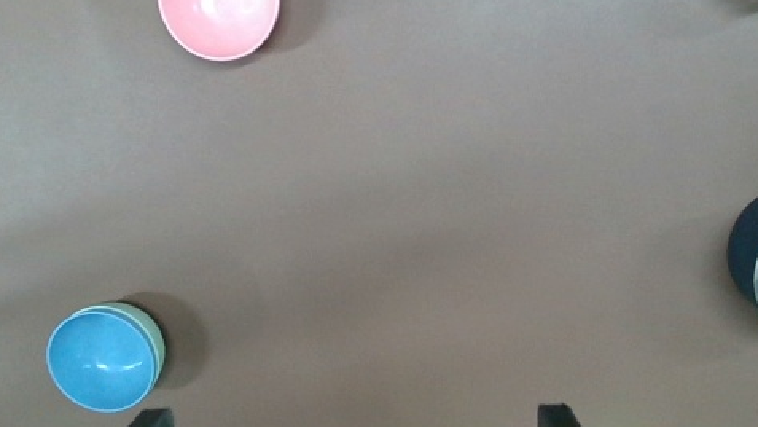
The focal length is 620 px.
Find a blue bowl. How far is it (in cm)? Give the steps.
Pixel: (99, 359)
Edges: (46, 356), (164, 356)
Size in the image = 164 - 46 = 118 px
Real size: about 14.4 cm
Distance = focal length * real size / size in the image = 620 * 14.4 / 118 = 75.7 cm
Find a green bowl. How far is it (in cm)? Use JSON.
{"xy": [153, 338], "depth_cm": 76.6}
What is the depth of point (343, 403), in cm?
80.1
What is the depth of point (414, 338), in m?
0.768
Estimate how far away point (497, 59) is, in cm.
68.4
